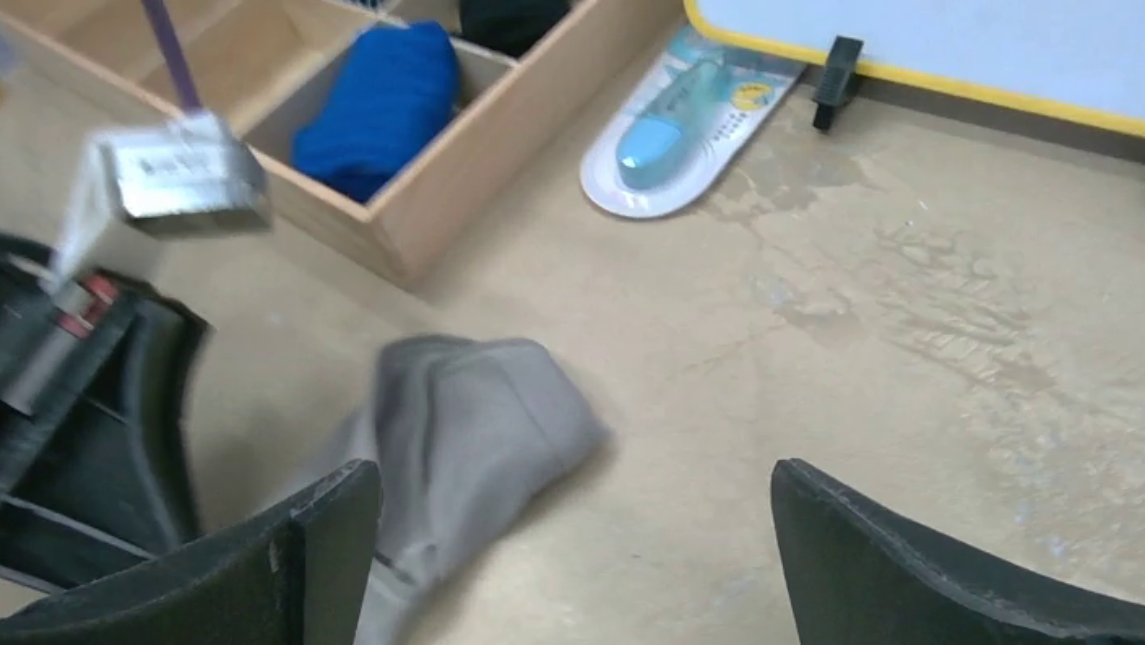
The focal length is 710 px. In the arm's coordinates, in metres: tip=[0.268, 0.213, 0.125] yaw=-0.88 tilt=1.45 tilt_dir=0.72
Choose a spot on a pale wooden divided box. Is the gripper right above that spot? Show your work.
Pale wooden divided box: pixel (267, 47)
Spot straight below the gripper: (637, 619)
Gap right in the picture ≈ -0.222 m
Gap up in the picture ≈ 0.361 m
Picture right, in the arm's axes = (cos(yaw), sin(yaw)) = (cos(-0.88), sin(-0.88)) = (0.637, -0.771)
Picture up, in the arm's axes = (-sin(yaw), cos(yaw)) = (0.771, 0.637)
Move = gap right × picture right + gap up × picture up = -0.222 × (0.637, -0.771) + 0.361 × (0.771, 0.637) = (0.137, 0.401) m
Target = tip + move = (0.268, 0.213) + (0.137, 0.401) = (0.405, 0.614) m
Length of the move = √(0.137² + 0.401²) = 0.424 m
Lined up (within 0.02 m)? 0.424 ≥ 0.02, so no
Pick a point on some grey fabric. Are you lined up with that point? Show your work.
Grey fabric: pixel (476, 426)
Spot straight below the gripper: (637, 619)
Gap right in the picture ≈ -0.064 m
Gap up in the picture ≈ 0.081 m
Picture right, in the arm's axes = (cos(yaw), sin(yaw)) = (cos(-0.88), sin(-0.88)) = (0.637, -0.771)
Picture up, in the arm's axes = (-sin(yaw), cos(yaw)) = (0.771, 0.637)
Move = gap right × picture right + gap up × picture up = -0.064 × (0.637, -0.771) + 0.081 × (0.771, 0.637) = (0.022, 0.101) m
Target = tip + move = (0.268, 0.213) + (0.022, 0.101) = (0.290, 0.314) m
Length of the move = √(0.022² + 0.101²) = 0.103 m
Lined up (within 0.02 m)? 0.103 ≥ 0.02, so no
